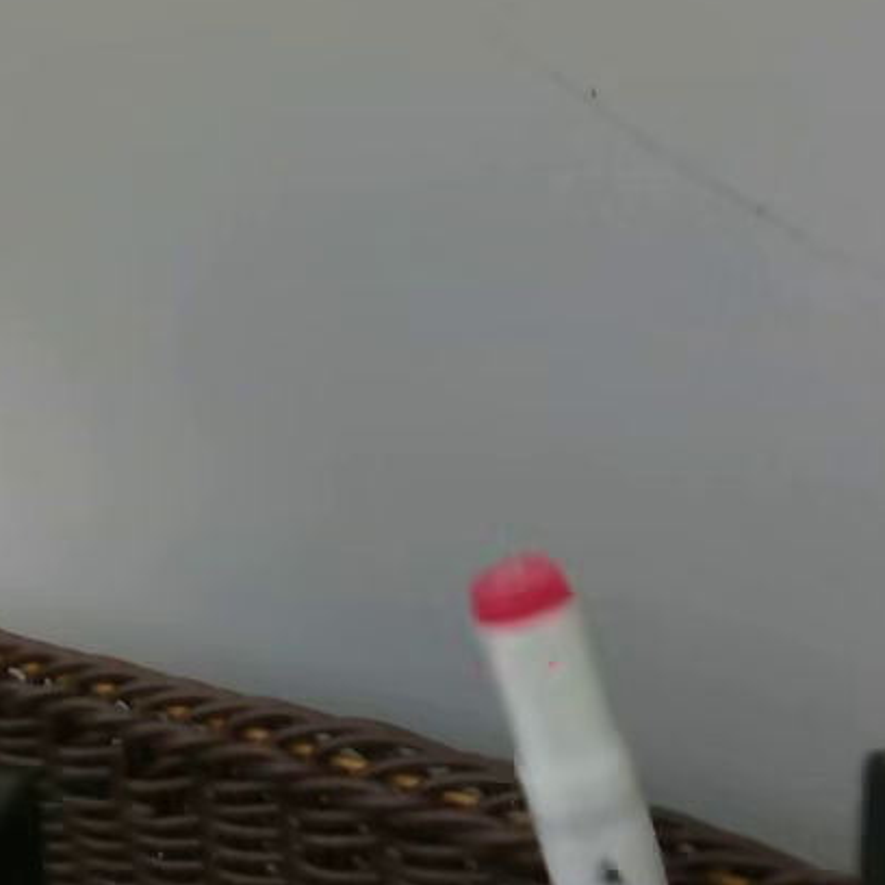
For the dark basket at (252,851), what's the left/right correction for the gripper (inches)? left 1.5
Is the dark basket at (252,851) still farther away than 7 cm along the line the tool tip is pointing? yep
